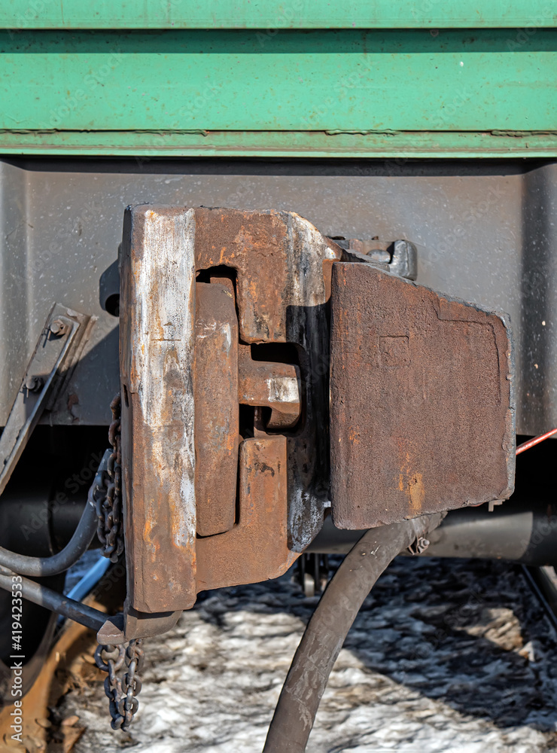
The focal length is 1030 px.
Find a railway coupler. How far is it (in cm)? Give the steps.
Pixel: (290, 397)
Opposite edges: (119, 452), (507, 328)
Size in pixels = sqrt((507 - 119)^2 + (452 - 328)^2) = 407 px
True size ≈ 42.5 cm
Distance from the camera = focal length * true size / size in pixels = 1030 * 42.5 / 407 = 107.6 cm
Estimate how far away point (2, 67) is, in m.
1.260
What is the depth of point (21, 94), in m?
1.269
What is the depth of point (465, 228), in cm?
129.9
